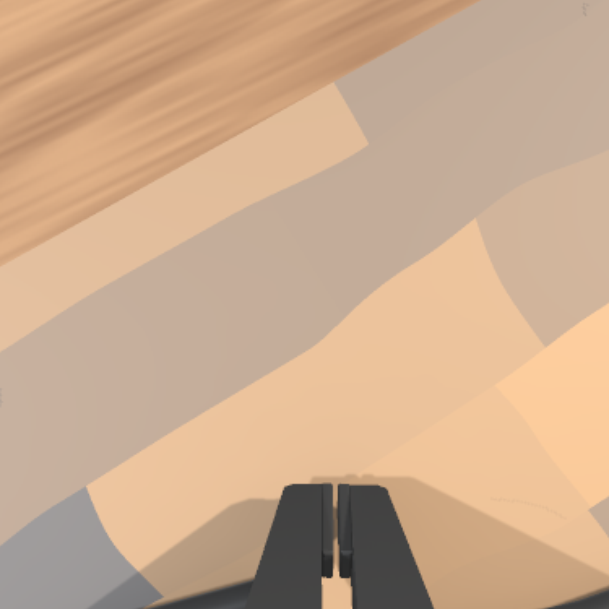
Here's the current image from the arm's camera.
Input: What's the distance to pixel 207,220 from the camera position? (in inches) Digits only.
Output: 5.5
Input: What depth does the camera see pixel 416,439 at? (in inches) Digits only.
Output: 5.4
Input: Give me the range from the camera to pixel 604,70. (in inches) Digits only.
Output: 5.8
